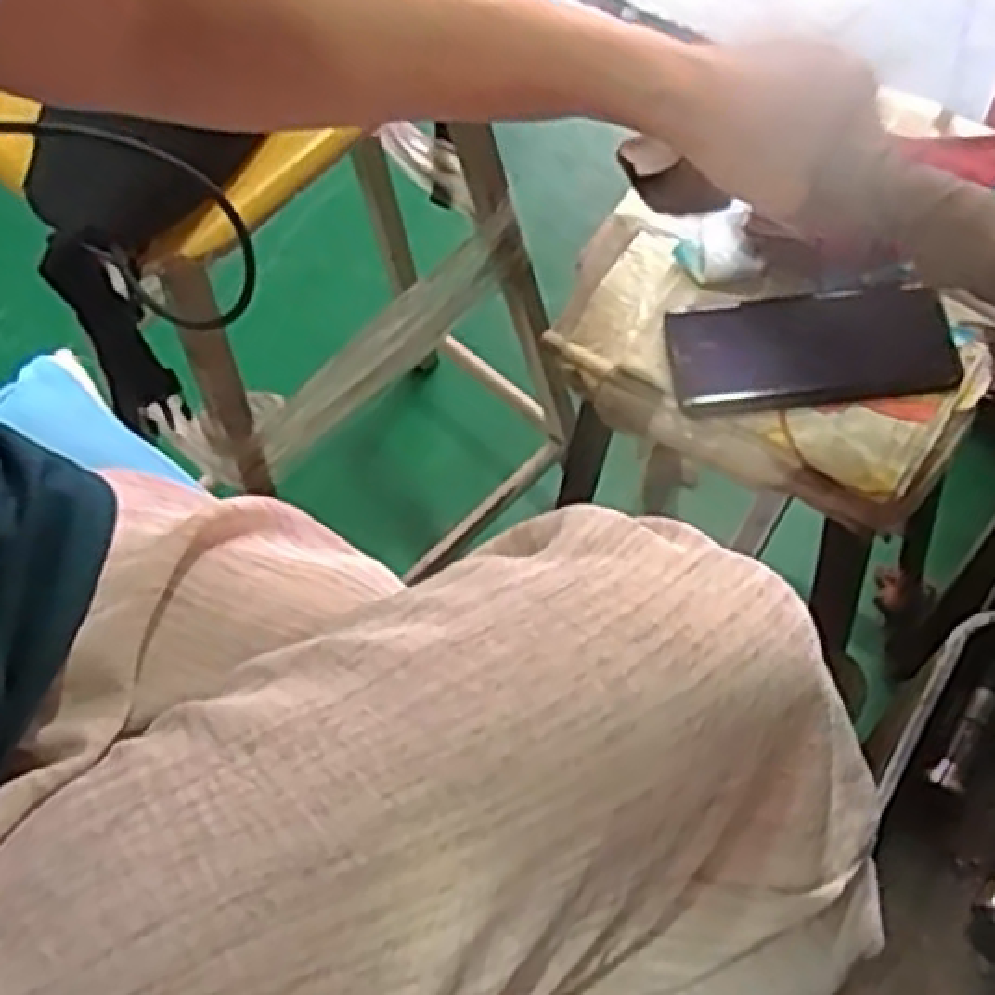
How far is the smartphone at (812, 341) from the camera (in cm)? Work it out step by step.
Edges: (668, 369), (952, 335)
Real size parallel to the image plane ≈ 16.7 cm
Size in the image = √((952 − 668)² + (369 − 335)²) = 286 px
Focal length ≈ 1140 px
Depth = focal length × real size ÷ size in the image = 1140 × 16.7 ÷ 286 = 66.6 cm
